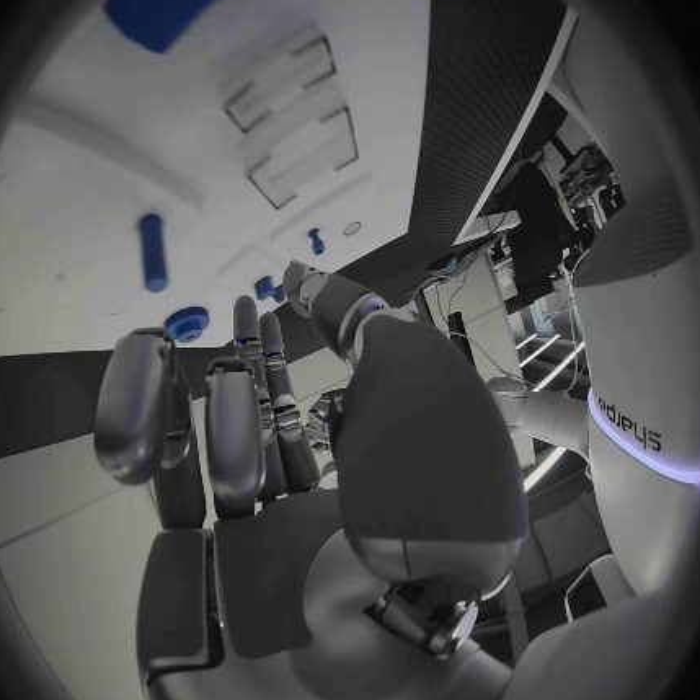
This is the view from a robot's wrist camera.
- How far does the peg at (150, 252) sit from point (296, 245)? Use a full sentence.
- The peg at (150, 252) lies at a distance from point (296, 245) of about 153 mm.
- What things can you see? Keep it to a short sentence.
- I can see a robotic hand, a white table, some blue objects, black corner markings, cables and part of a robot body.
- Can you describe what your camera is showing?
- My grey robotic hand is held near a white tabletop with several blue objects on it, with a robot body and a room in the background.
- Which is farther from the spot the photo was taken from, point (183, 247) or the peg at (150, 252)? Use a full sentence.
- Checking point (183, 247) against the peg at (150, 252), the farther from the camera turns out to be point (183, 247).
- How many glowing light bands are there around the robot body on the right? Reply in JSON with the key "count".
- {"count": 1}
